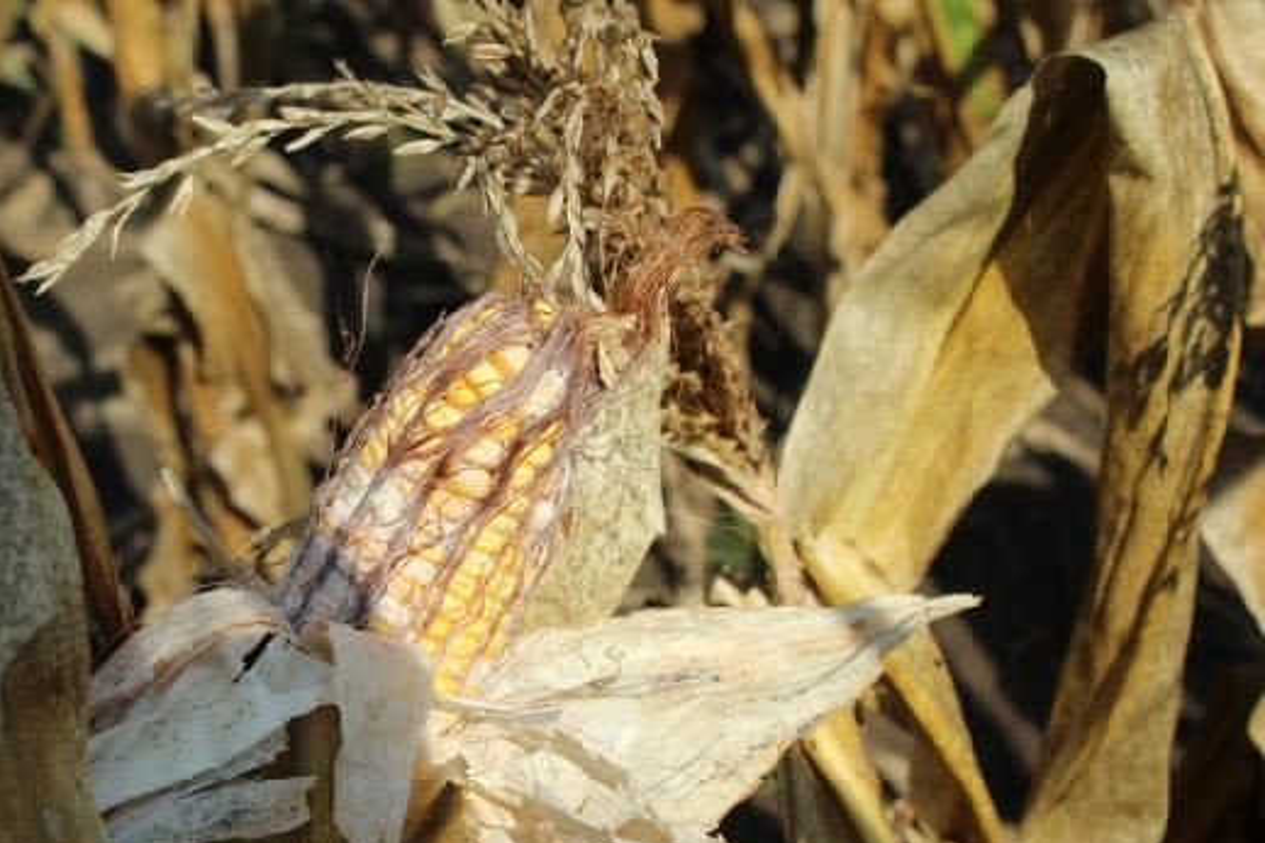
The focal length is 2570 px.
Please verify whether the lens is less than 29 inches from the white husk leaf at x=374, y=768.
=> Yep
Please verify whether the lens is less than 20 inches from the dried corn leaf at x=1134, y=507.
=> Nope
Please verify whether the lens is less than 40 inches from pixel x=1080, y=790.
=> Yep
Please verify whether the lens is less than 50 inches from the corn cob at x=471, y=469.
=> Yep
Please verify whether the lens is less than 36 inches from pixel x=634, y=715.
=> Yep
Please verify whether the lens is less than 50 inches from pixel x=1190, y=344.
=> Yep
